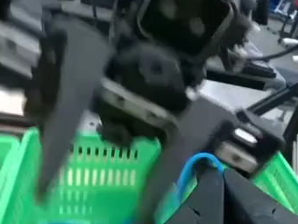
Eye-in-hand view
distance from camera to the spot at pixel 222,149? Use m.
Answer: 0.169 m
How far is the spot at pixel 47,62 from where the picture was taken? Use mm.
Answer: 151 mm
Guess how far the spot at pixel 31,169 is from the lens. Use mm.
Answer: 238 mm
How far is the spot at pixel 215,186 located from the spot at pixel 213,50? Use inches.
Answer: 4.2 in
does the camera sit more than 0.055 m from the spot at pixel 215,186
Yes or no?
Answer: yes
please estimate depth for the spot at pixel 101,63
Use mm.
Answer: 140 mm
